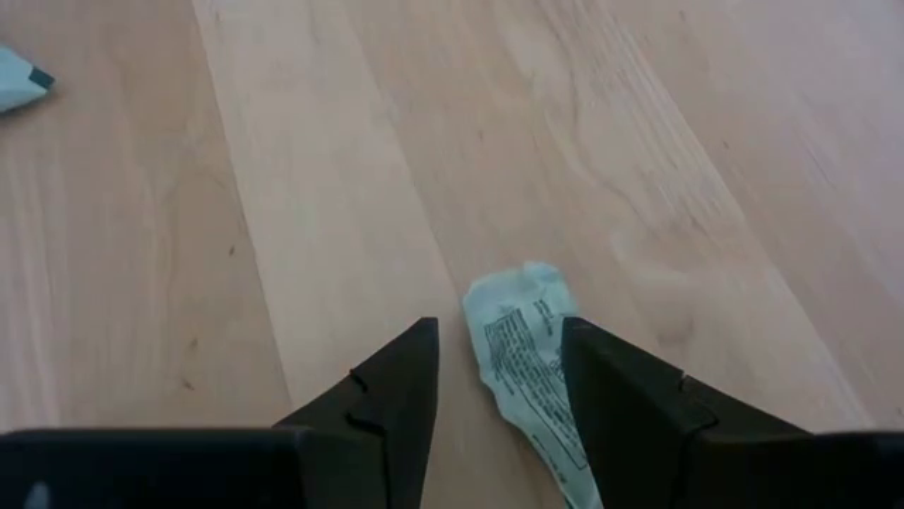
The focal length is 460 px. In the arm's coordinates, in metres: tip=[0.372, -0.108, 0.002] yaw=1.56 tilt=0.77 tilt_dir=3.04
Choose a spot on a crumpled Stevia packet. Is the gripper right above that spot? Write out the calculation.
Crumpled Stevia packet: at (526, 371)
Where the gripper would land: (494, 340)
Offset right in the image ≈ 0.008 m
Offset up in the image ≈ -0.008 m
Image right, in the arm's axes = (cos(yaw), sin(yaw)) = (cos(1.56), sin(1.56)) = (0.011, 1.000)
Image up, in the arm's axes = (-sin(yaw), cos(yaw)) = (-1.000, 0.011)
Move = offset right · image right + offset up · image up = 0.008 · (0.011, 1.000) + (-0.008) · (-1.000, 0.011) = (0.008, 0.008) m
Goal = tip + move = (0.372, -0.108) + (0.008, 0.008) = (0.380, -0.100) m
Distance to move = √(0.008² + 0.008²) = 0.011 m
Lined up (within 0.02 m)? 0.011 < 0.02, so yes
